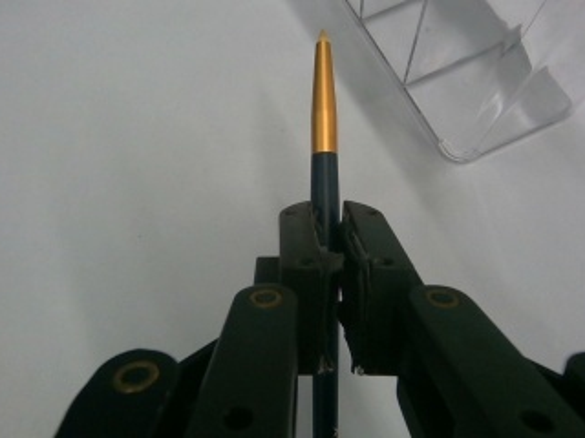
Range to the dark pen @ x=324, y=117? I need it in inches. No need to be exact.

Approximately 4 in.

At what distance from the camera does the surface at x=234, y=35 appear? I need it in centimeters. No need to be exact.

Close to 19 cm.

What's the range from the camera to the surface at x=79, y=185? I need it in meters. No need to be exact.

It's roughly 0.18 m from the lens.

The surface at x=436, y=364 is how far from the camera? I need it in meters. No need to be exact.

Roughly 0.06 m.

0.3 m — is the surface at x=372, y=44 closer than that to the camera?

Yes.

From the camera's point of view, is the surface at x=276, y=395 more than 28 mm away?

Yes.

